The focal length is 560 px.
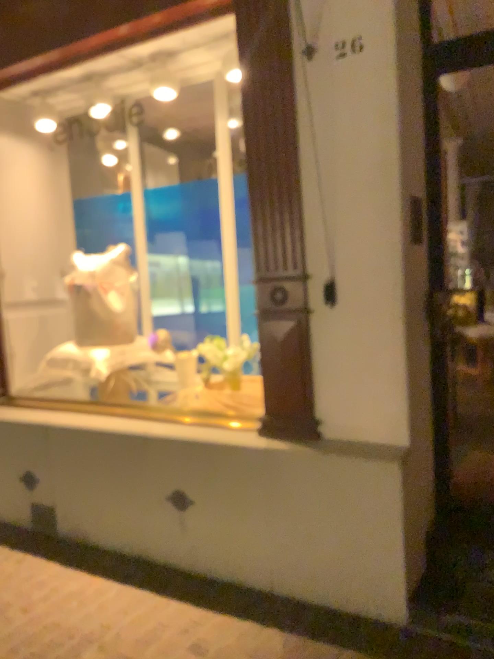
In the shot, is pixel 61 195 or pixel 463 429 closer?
pixel 463 429

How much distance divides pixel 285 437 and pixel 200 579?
85cm

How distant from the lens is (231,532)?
104 inches

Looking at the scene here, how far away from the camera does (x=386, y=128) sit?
2.21 meters

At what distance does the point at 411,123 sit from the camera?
2.48 metres

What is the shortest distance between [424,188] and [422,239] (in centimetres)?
23

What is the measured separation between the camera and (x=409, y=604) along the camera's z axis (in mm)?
2305

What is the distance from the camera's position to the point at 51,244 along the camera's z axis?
4230 millimetres

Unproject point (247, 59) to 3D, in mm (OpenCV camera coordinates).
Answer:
(5, -1165, 2479)

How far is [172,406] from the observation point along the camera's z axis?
10.5ft

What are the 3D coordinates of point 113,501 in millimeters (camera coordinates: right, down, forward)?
(-711, 962, 2998)

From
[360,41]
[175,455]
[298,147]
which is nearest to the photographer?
[360,41]

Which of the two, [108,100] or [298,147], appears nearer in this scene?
[298,147]

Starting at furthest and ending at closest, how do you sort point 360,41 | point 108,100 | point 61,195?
1. point 61,195
2. point 108,100
3. point 360,41

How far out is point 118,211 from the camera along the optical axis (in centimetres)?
408

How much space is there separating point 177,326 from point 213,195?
941mm

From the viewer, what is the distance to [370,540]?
89.8 inches

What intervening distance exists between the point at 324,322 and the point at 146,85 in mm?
2034

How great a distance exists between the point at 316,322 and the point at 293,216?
47cm

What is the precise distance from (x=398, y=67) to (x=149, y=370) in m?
2.33

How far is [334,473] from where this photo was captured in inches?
92.1

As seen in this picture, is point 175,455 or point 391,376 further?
point 175,455

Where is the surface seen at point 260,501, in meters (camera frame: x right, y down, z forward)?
(0.06, 0.81, 2.54)
